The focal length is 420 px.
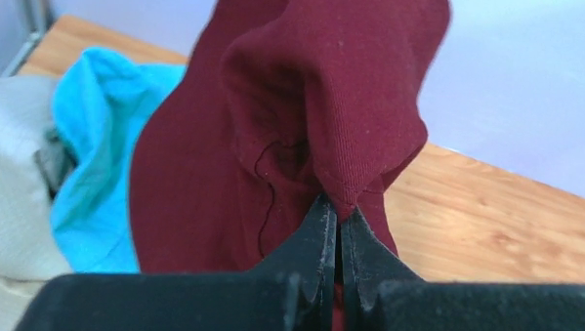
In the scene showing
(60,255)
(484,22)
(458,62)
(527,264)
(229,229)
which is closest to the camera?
(229,229)

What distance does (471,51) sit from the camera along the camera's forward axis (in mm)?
549

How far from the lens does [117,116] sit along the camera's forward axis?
0.411 m

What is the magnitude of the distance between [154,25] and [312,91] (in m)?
0.546

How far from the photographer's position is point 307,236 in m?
0.105

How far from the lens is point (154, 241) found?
20.9cm

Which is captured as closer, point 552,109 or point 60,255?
point 60,255

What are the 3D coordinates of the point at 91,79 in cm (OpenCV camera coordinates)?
(-17.4, -7.5, 38.7)

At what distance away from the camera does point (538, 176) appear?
0.762 m

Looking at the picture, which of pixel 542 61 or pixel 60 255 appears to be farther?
pixel 542 61

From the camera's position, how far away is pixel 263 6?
0.172 metres

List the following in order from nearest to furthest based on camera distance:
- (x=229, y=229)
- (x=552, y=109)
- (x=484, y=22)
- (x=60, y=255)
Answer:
(x=229, y=229)
(x=60, y=255)
(x=484, y=22)
(x=552, y=109)

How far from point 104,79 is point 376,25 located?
322mm

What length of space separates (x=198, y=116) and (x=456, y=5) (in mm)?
429

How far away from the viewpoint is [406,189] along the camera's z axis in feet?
2.166

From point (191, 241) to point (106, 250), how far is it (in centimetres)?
22.1

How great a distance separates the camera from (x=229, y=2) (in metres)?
0.185

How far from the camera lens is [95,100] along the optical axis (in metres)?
0.378

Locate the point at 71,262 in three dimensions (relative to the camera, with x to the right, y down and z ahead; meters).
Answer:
(-0.174, 0.077, 0.357)

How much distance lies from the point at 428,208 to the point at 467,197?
0.091 metres

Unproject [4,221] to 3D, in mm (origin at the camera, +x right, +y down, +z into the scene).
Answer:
(-229, 44, 364)

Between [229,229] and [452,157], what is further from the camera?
[452,157]

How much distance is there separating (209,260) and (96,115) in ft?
0.790
